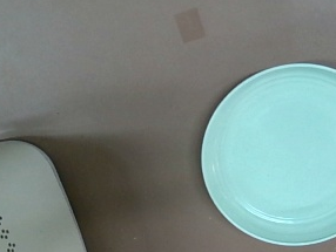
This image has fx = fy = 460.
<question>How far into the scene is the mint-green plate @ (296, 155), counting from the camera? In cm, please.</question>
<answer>48.0 cm</answer>
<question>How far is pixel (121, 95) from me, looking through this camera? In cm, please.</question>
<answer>50.0 cm</answer>
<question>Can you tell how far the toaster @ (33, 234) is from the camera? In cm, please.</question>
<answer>42.9 cm</answer>
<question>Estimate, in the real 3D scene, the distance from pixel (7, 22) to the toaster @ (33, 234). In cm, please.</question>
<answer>22.2 cm</answer>
